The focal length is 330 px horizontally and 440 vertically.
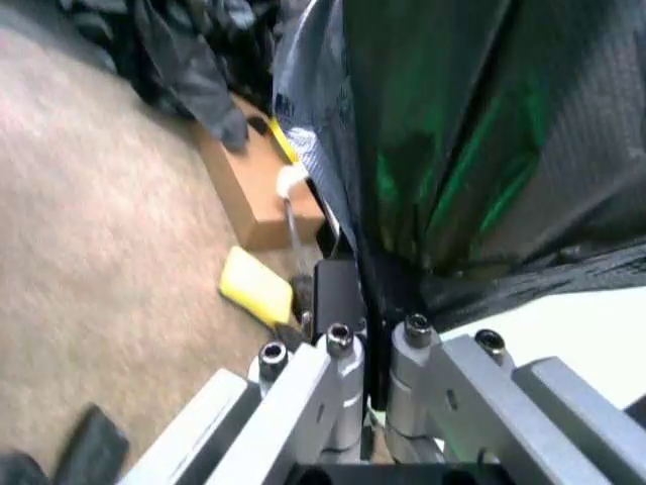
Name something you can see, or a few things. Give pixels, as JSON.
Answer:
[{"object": "bag", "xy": [454, 153]}]

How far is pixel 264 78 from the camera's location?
2.369 feet
